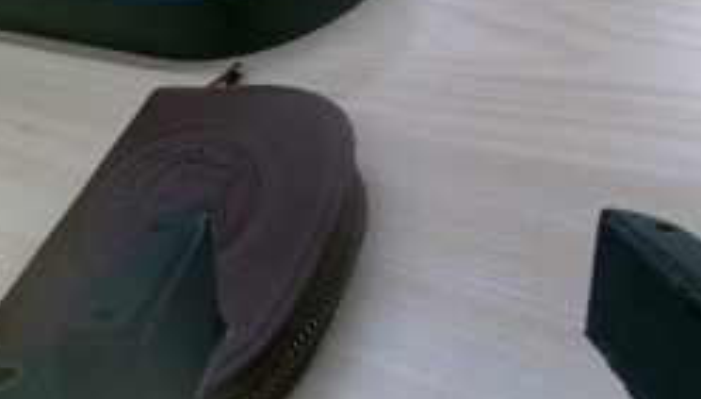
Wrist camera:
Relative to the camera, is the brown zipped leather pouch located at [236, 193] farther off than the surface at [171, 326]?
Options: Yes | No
Yes
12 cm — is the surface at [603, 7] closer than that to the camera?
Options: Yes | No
No
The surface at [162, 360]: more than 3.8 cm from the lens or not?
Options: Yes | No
Yes
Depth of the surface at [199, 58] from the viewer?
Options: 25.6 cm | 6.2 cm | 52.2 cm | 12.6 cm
25.6 cm
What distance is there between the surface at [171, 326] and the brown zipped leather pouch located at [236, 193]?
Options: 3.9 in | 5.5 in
3.9 in
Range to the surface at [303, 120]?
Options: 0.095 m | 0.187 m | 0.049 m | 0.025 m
0.187 m
